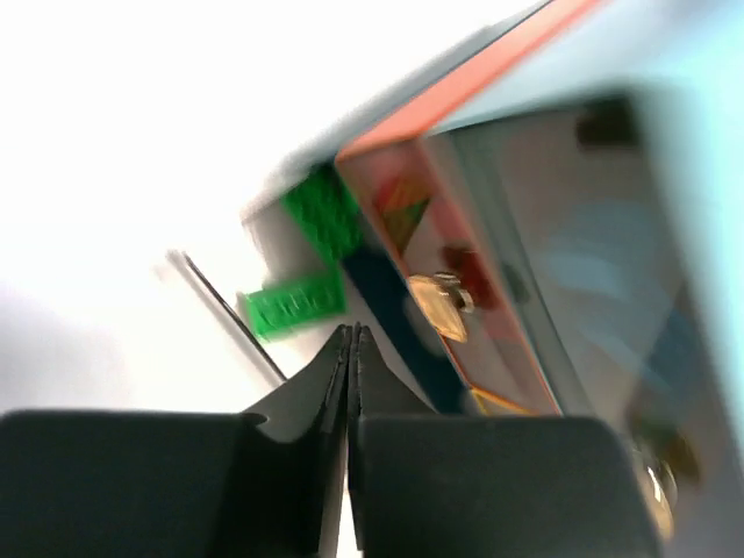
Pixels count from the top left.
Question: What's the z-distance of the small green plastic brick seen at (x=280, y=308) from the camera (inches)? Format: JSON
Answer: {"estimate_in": 11.2}

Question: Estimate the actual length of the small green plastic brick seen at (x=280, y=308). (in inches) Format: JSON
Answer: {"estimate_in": 2.5}

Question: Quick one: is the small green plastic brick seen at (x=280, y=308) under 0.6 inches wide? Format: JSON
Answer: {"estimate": false}

